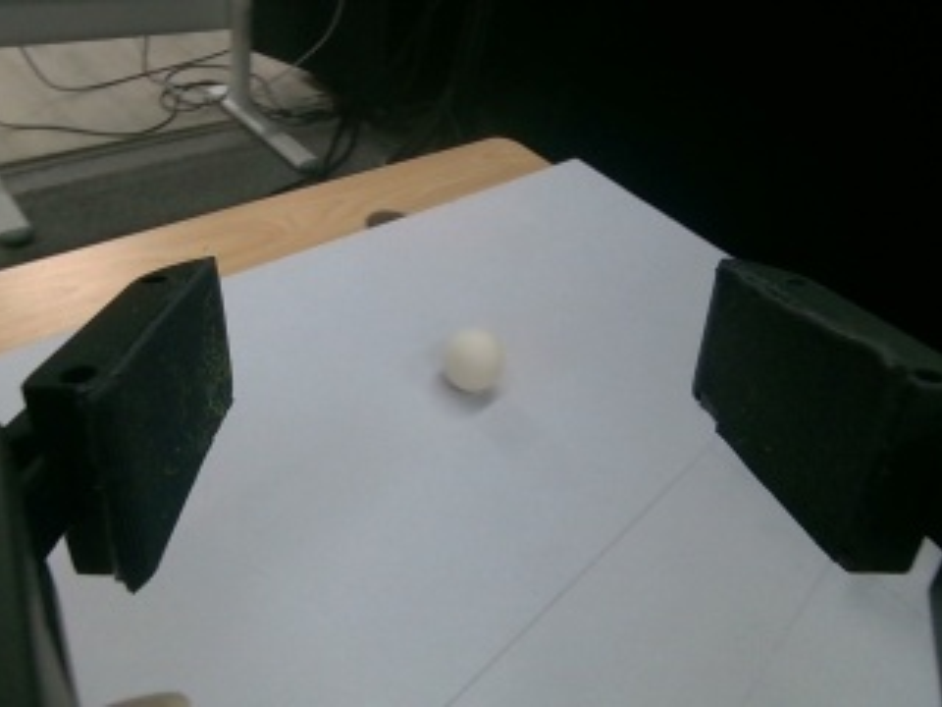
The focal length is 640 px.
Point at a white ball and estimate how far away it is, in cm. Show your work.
Position in the image: (472, 346)
Edge pixels: (475, 328), (475, 390)
Apparent size = 390 − 328 = 62 px
Real size ≈ 3.9 cm
Depth = focal length × real size / apparent size = 640 × 3.9 / 62 = 40.3 cm
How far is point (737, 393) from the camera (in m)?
0.098
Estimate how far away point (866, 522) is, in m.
0.076
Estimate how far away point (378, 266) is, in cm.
49.5
